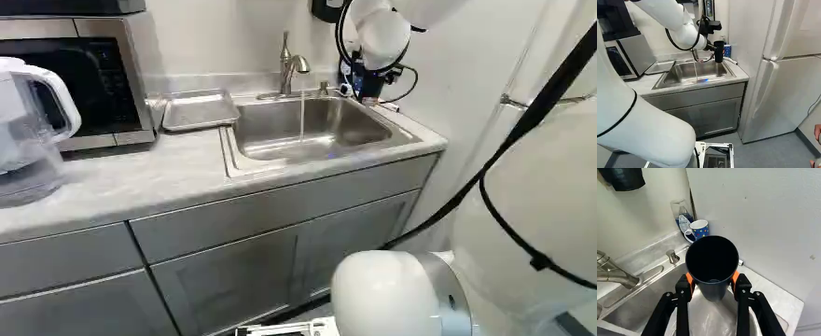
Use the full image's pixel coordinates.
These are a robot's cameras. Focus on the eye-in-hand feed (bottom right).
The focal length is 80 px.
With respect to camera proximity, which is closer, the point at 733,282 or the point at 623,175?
the point at 733,282

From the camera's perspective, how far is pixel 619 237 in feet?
1.113

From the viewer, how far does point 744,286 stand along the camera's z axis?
0.398ft

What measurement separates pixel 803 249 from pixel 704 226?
33.6 centimetres

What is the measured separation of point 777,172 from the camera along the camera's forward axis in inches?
6.24

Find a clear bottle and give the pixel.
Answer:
(677,207)

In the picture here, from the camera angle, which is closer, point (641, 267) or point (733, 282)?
point (733, 282)

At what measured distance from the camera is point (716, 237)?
141 mm

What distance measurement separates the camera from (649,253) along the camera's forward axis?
42.8 centimetres

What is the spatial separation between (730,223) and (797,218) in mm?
189

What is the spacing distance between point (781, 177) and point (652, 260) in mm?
575

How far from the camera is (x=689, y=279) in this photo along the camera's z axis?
0.475 feet

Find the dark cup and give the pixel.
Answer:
(714, 293)

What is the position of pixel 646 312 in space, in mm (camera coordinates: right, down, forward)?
(-318, 276, 396)

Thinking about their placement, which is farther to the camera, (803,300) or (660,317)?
(803,300)

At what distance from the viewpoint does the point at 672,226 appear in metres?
0.469

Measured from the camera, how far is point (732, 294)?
30.8 centimetres

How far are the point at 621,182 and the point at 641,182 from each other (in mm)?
52

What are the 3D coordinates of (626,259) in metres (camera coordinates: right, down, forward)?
(-0.390, 0.019, 0.375)
